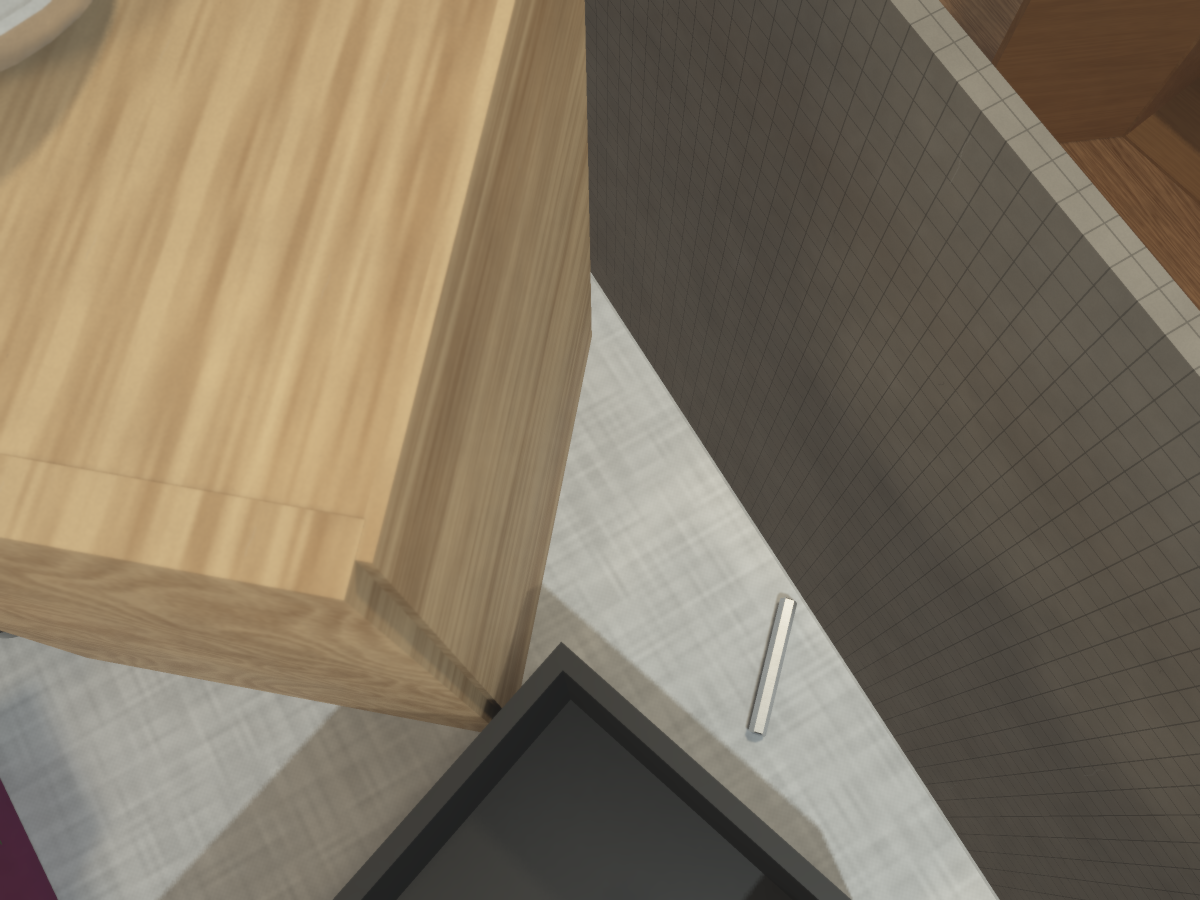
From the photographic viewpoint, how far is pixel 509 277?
319mm

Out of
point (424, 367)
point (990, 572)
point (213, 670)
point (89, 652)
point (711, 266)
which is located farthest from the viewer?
point (711, 266)

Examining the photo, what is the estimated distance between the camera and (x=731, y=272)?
0.904 meters

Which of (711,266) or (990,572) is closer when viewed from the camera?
(990,572)

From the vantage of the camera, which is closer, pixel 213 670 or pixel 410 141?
pixel 410 141

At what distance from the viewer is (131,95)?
9.92 inches

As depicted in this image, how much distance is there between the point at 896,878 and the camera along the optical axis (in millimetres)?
541

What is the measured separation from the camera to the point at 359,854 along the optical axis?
545mm

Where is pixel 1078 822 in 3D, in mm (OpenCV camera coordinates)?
(360, 280, 825)

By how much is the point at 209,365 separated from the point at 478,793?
0.334 m

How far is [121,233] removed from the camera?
240 millimetres

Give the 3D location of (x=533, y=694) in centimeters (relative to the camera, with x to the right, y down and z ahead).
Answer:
(-2.7, 10.1, 45.2)

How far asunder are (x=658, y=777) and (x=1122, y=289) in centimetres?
31.4

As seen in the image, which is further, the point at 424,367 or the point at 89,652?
the point at 89,652

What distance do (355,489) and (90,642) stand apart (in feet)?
0.979

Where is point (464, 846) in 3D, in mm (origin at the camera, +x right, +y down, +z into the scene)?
(-67, 196, 544)

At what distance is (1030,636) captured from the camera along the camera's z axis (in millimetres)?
739

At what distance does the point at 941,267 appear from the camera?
1.990 ft

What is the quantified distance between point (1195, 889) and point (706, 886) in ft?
1.241

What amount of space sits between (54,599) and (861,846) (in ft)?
1.309

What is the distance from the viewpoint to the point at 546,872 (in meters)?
0.540

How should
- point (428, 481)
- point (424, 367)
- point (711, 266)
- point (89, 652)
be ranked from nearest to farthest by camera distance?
point (424, 367)
point (428, 481)
point (89, 652)
point (711, 266)

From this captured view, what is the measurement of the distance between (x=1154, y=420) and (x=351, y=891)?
1.333 feet
